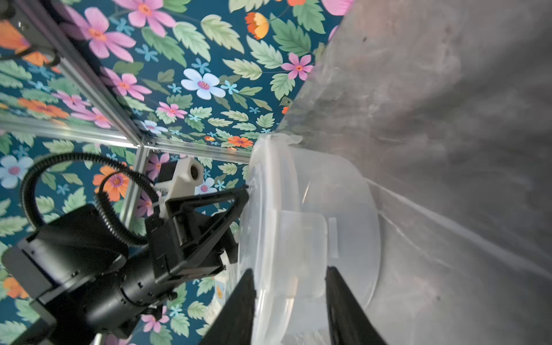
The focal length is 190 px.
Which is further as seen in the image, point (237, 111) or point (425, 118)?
point (237, 111)

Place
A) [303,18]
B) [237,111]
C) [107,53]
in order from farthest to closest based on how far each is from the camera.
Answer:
[237,111] → [107,53] → [303,18]

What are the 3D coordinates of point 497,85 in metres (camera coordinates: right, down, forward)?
(0.099, -0.036, 0.090)

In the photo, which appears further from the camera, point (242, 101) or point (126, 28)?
point (242, 101)

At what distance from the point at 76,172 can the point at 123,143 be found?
0.490ft

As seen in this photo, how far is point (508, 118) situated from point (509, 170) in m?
0.022

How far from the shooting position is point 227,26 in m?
0.293

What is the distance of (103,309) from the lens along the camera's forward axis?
0.184 meters

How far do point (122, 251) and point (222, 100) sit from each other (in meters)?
0.345

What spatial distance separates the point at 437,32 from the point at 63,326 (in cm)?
37.7

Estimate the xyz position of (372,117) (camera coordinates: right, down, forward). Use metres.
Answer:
(0.075, -0.040, 0.165)

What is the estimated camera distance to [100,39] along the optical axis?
32.3 centimetres

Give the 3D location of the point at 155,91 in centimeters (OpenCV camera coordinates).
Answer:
(-29.2, -16.2, 43.5)

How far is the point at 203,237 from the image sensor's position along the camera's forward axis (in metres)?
0.183

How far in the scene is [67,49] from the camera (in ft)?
1.031

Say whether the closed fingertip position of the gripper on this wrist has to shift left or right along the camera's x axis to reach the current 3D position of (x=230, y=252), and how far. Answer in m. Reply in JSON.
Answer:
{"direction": "left", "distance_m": 0.069}

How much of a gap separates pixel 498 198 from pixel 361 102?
12.1 centimetres

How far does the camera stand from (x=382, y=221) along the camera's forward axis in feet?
0.464

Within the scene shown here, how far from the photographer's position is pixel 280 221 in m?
0.113

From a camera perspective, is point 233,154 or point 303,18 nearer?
point 303,18

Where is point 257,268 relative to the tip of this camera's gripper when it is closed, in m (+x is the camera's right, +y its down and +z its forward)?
(-0.016, 0.004, 0.017)

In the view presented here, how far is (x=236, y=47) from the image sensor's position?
1.067 feet

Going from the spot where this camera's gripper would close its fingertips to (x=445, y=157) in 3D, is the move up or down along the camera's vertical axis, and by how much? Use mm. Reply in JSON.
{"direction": "up", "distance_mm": 56}

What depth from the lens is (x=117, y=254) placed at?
194 mm

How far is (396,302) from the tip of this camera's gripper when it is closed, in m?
0.082

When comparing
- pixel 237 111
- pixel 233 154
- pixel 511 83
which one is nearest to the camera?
pixel 511 83

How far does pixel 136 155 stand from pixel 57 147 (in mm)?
212
